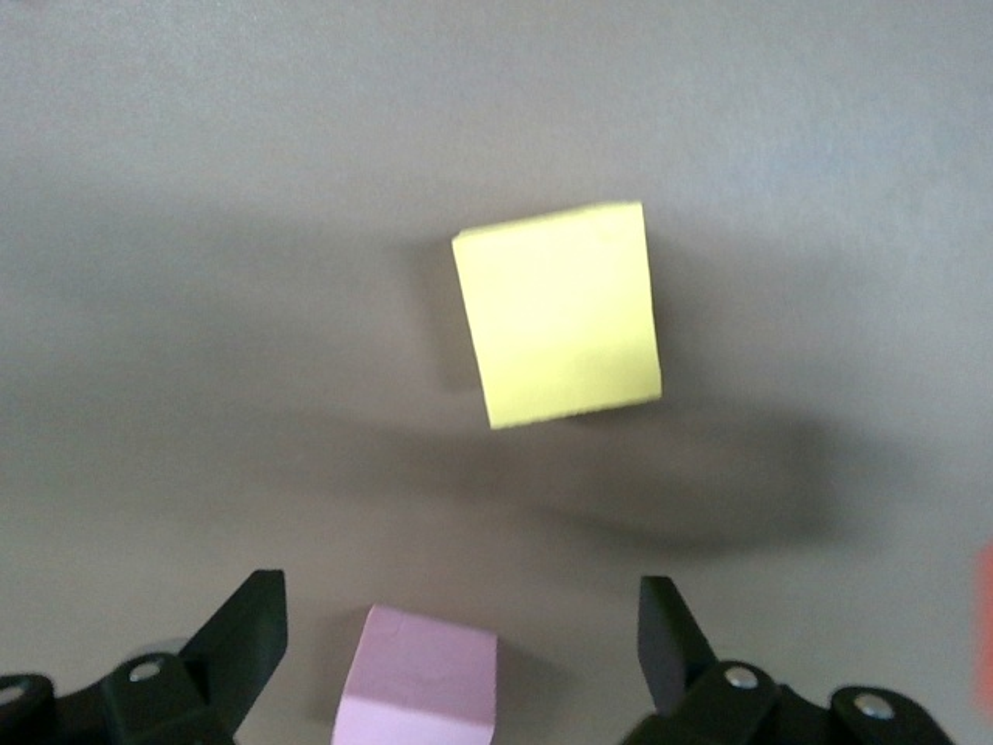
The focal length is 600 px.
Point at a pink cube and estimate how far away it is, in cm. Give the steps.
Pixel: (416, 682)
Endpoints: (348, 675), (496, 680)
Apparent size = sqrt((496 - 348)**2 + (680 - 675)**2) = 148 px
True size ~ 6.5 cm
Depth = focal length * true size / apparent size = 600 * 6.5 / 148 = 26.4 cm
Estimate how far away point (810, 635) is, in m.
0.297
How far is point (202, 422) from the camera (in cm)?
26.3
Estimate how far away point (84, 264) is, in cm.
24.3
